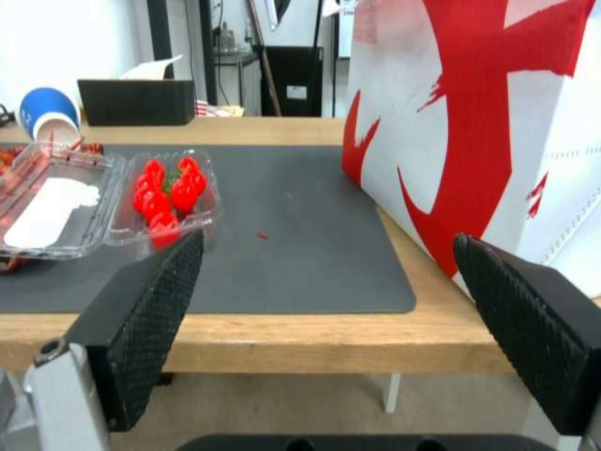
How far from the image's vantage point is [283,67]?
266.9 centimetres

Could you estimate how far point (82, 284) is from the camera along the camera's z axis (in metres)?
0.270

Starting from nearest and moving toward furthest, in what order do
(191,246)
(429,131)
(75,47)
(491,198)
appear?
(191,246) < (491,198) < (429,131) < (75,47)

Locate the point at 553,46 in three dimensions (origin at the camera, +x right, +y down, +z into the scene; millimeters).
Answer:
(142, -76, 169)

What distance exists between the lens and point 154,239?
10.99 inches

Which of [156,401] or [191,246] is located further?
[156,401]

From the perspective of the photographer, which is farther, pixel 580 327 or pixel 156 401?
pixel 156 401

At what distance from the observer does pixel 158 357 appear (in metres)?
0.092

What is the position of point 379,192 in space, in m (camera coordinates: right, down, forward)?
(0.095, -0.031, 0.365)

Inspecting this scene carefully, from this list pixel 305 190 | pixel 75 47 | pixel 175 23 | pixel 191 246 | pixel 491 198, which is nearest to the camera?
pixel 191 246

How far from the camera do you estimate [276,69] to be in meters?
2.681

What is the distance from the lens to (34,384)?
0.063 m

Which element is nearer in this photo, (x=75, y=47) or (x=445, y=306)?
(x=445, y=306)

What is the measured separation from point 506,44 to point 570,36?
32 millimetres

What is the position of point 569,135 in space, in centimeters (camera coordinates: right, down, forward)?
(16.3, -4.2, 18.2)

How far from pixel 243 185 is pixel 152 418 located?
0.947 meters

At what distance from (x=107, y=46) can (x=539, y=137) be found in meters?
0.926

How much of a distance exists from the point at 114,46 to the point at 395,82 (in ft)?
2.659

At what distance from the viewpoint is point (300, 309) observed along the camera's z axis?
0.805 feet

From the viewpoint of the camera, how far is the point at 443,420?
3.561 feet

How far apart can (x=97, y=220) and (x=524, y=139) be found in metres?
0.368

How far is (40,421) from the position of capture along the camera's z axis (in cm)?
6.0

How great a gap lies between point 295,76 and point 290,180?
242.9 centimetres
